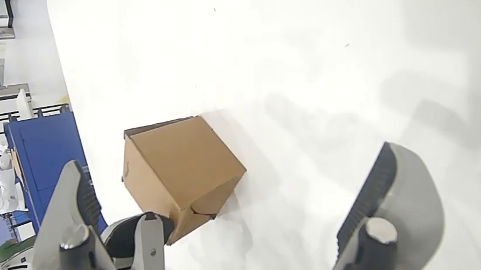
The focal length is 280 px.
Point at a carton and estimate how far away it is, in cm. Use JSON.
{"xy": [178, 175], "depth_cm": 23.5}
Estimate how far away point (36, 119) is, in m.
1.158
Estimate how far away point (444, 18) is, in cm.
12.9
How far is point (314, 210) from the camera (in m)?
0.212
